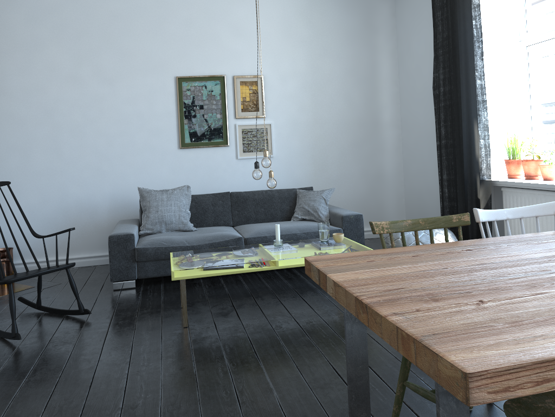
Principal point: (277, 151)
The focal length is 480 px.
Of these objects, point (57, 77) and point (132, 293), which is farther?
point (57, 77)

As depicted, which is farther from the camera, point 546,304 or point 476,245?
point 476,245

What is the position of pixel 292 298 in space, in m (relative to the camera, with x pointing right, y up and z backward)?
(0.11, -1.12, -3.66)

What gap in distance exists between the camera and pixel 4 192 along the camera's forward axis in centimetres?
497

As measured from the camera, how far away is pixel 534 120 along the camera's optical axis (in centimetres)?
450

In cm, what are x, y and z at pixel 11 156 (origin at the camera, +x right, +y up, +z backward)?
(-278, -5, -499)

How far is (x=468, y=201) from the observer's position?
4488 millimetres

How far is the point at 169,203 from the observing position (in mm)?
4712

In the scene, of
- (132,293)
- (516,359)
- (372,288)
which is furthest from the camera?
(132,293)

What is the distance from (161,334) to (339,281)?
6.48 feet

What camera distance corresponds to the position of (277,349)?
2.72 meters

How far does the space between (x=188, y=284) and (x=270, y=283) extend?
0.73 meters

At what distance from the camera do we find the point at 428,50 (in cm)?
531

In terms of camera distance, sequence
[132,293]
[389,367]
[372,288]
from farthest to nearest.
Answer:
[132,293] > [389,367] > [372,288]

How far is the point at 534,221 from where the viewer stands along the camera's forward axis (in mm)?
3942

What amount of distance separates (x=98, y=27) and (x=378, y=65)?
10.9ft

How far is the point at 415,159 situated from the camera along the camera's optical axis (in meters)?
5.71

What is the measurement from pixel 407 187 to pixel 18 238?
445 cm

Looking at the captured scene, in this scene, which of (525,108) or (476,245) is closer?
(476,245)

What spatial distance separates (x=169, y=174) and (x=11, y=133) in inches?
65.8

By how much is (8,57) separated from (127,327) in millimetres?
3325

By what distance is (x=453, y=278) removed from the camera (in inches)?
57.6

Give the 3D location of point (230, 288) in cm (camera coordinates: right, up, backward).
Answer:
(-40, -115, -402)
